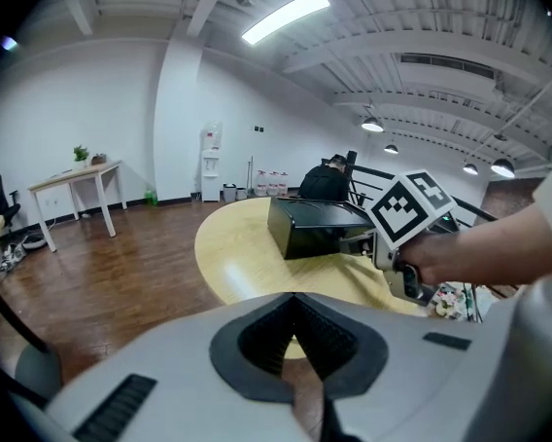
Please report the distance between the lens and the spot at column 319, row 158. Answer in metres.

3.83 metres

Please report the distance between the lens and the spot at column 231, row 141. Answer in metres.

2.45 metres

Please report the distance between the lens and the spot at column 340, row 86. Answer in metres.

2.61 metres

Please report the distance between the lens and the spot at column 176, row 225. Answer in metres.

1.65 metres

